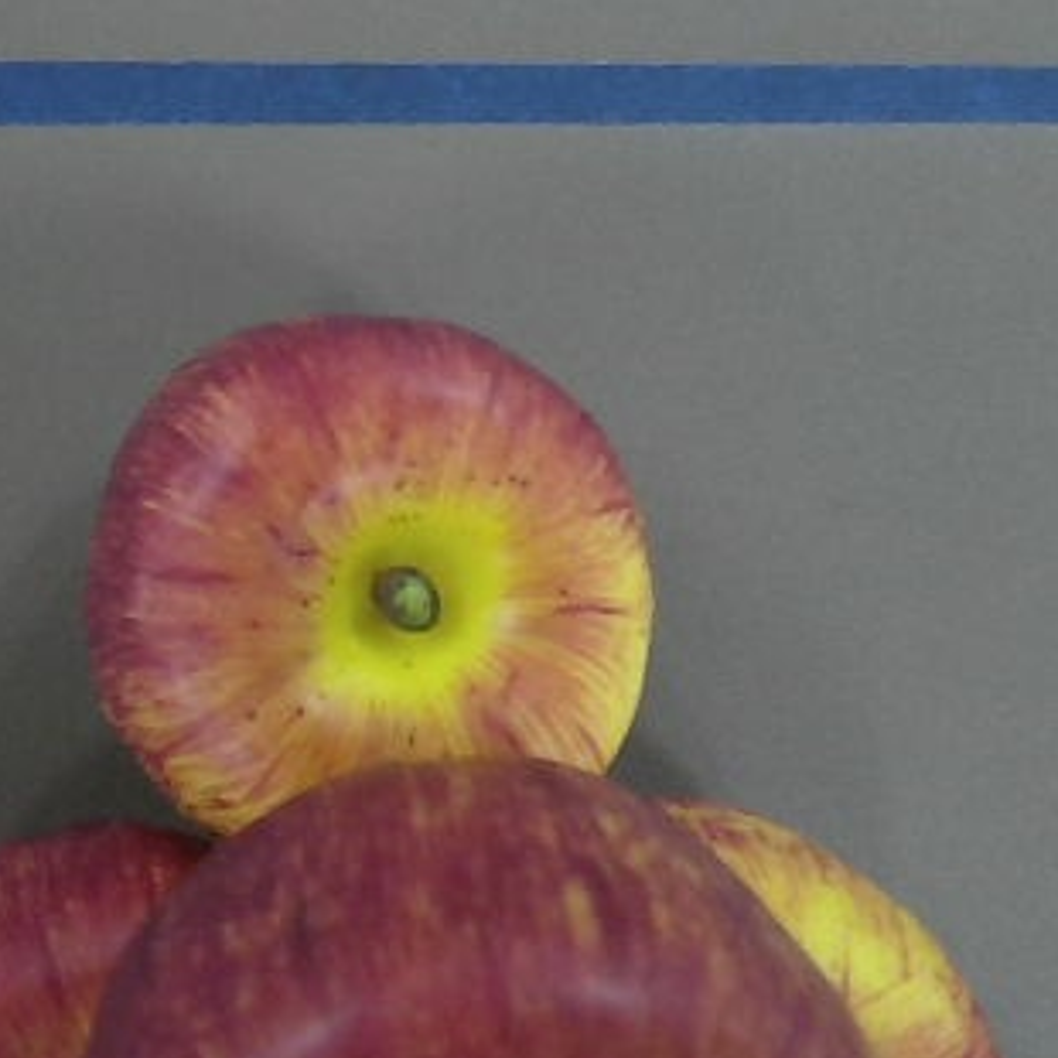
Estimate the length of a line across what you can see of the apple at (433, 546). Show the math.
Real size ≈ 6.6 cm
Opposite edges: (90, 604), (635, 513)
Apparent size = √((635 - 90)² + (604 - 513)²) = 553 px
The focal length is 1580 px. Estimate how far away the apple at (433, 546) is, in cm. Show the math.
Distance = focal length × real size / apparent size = 1580 × 6.6 / 553 = 18.9 cm
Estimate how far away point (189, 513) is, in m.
0.183
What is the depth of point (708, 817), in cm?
21.2
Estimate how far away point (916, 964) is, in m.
0.199
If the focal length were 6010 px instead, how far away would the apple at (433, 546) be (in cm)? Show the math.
Distance = focal length × real size / apparent size = 6010 × 6.6 / 553 = 71.7 cm
